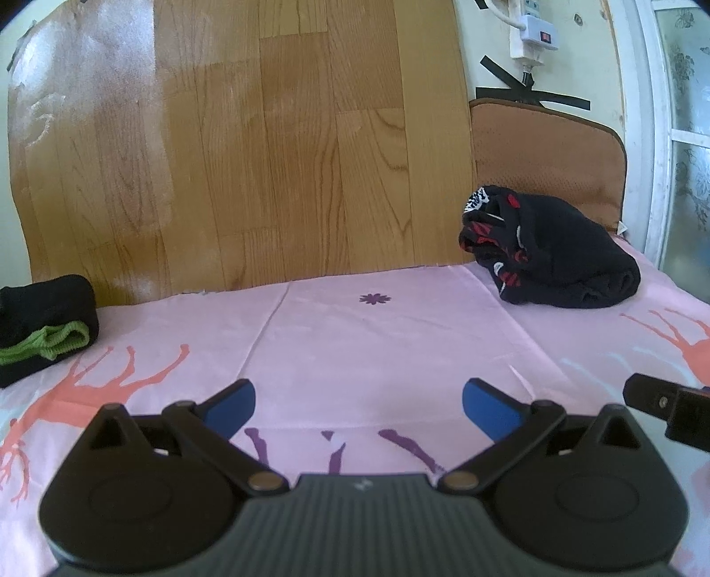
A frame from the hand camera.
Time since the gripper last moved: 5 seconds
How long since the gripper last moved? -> 5 seconds
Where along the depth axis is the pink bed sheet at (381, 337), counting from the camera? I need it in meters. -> 0.287 m.
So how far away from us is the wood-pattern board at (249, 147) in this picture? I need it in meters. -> 0.361 m.
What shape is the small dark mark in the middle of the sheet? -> Like a flower
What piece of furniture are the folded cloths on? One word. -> Bed
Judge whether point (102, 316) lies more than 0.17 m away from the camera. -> Yes.
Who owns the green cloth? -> Can't tell from the photo
